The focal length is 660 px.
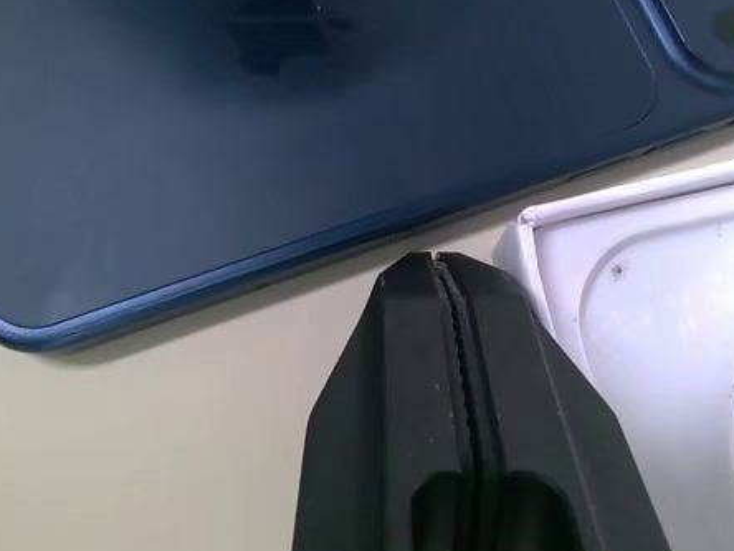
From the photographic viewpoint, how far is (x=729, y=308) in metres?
0.091

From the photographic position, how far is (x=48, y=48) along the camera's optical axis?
0.111 metres

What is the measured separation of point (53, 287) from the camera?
0.102 meters

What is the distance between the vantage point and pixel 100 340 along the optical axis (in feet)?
0.338

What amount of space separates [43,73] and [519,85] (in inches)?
3.22

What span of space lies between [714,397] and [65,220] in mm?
100

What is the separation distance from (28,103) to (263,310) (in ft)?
0.175

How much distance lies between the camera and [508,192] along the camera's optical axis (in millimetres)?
107

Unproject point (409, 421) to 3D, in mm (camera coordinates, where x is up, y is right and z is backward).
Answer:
(-13, 4, -61)

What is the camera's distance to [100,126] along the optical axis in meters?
0.107

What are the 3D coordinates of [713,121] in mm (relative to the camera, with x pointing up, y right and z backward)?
(27, 61, -111)

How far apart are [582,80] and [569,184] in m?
0.018

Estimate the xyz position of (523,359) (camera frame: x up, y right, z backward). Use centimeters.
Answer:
(-0.9, 1.6, -6.8)

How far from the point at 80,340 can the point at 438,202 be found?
0.060m

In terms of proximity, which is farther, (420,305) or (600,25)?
(600,25)

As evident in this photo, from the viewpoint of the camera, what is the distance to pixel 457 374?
67 millimetres

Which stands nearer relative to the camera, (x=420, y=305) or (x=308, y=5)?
(x=420, y=305)

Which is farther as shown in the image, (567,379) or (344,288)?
(344,288)

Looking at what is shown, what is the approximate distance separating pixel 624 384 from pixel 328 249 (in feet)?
0.156

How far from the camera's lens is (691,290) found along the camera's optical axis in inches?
3.58

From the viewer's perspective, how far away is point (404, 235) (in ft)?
0.350
